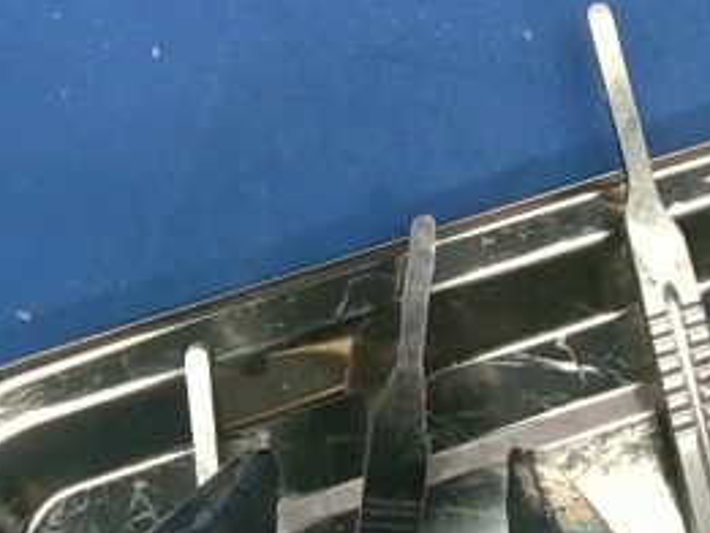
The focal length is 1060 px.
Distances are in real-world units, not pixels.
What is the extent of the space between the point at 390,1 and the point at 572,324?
0.06 metres

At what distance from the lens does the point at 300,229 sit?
16.4 cm

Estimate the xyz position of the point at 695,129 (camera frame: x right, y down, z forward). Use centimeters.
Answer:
(5.3, -2.2, 16.3)

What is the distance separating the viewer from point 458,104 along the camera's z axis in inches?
6.41

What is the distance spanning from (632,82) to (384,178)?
0.04 m

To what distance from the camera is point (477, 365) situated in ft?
0.54

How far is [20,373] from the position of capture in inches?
6.41

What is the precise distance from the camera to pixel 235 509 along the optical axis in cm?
11.9

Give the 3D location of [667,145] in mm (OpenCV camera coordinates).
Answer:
(49, -19, 163)

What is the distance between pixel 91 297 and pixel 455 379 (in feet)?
0.19

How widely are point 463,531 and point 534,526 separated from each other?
0.193ft

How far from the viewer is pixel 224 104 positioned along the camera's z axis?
0.537 feet

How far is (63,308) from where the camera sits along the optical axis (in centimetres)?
16.6

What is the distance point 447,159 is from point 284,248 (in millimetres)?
29

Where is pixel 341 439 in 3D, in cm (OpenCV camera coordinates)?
(-0.2, 2.7, 16.6)

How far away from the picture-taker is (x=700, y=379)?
164 millimetres

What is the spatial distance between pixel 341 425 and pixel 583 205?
0.167ft

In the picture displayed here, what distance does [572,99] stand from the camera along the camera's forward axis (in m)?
0.16
